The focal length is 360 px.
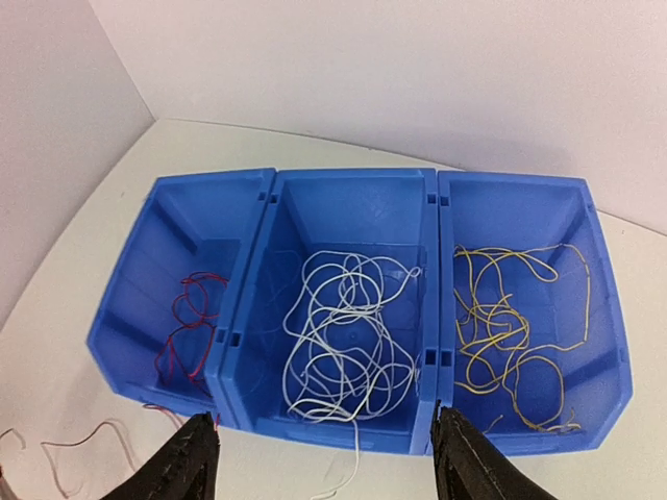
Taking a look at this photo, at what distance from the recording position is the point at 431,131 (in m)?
0.431

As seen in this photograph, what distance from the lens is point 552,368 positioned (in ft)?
0.961

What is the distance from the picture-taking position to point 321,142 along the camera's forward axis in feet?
1.721

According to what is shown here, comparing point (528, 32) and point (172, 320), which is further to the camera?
point (172, 320)

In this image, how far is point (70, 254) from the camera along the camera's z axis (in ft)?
1.647

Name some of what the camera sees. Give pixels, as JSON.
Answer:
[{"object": "white cables", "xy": [339, 333]}]

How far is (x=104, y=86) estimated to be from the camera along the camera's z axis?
0.544m

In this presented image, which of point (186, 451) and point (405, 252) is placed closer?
point (186, 451)

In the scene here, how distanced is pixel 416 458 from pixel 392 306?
15.5 cm

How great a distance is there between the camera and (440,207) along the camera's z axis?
0.951ft

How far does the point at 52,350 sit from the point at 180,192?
32.3cm

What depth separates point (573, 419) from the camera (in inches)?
9.38

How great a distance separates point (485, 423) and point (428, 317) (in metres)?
0.142

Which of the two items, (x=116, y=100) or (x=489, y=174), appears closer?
(x=489, y=174)

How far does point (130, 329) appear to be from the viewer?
1.071 ft

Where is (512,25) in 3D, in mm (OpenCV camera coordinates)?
(181, -220, 269)

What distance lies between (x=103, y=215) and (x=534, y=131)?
0.658m

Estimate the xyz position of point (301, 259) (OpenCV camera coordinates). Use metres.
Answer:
(-0.027, 0.010, 0.385)
